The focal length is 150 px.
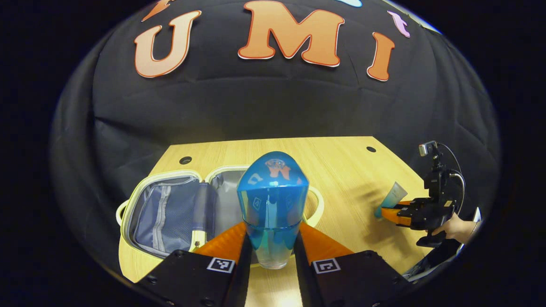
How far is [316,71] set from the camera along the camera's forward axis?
479 millimetres

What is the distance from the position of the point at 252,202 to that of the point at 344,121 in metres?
0.72

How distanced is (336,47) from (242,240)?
66.3 centimetres

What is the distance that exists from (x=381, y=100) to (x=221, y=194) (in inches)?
33.80

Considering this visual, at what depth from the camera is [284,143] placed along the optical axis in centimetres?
68.8

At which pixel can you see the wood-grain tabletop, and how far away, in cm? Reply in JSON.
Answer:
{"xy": [345, 172], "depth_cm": 51.6}

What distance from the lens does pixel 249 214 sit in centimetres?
8.6

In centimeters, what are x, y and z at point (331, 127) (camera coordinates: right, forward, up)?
(28.8, 69.3, 14.5)

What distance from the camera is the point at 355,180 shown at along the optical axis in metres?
0.48

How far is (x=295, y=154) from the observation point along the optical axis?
61.5 centimetres

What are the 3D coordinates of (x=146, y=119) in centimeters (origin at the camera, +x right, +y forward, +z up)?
(-56.5, 48.1, 17.5)

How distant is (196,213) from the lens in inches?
10.64

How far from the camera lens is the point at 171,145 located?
635mm

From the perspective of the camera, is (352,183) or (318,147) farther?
(318,147)

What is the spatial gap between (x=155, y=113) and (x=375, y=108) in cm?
104.7

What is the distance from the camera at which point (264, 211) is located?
0.08m

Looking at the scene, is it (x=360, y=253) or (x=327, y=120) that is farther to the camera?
(x=327, y=120)

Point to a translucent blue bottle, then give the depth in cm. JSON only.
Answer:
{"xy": [273, 194], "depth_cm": 7.7}

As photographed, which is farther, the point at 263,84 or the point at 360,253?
the point at 263,84

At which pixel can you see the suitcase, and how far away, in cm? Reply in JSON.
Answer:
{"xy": [170, 214], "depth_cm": 28.0}
